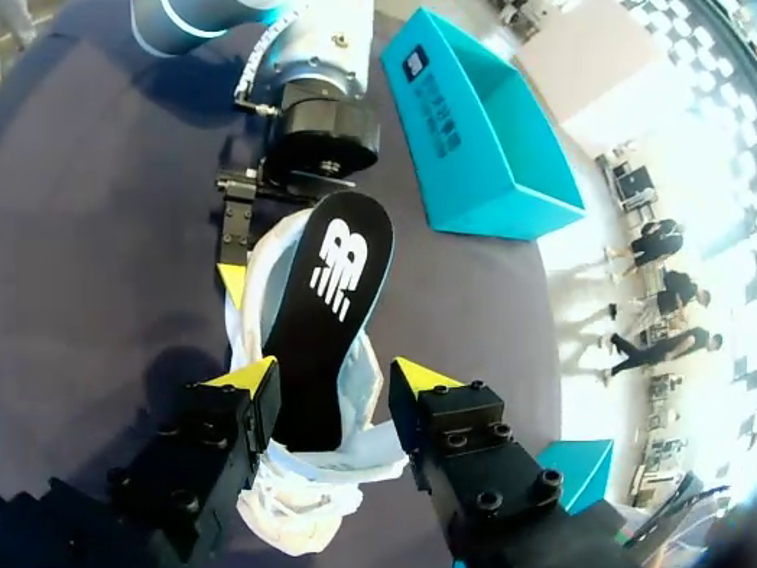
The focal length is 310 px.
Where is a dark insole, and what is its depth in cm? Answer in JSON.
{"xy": [340, 265], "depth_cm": 18.4}
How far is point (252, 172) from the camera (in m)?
0.23
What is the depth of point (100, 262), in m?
0.21
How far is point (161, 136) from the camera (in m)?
0.27
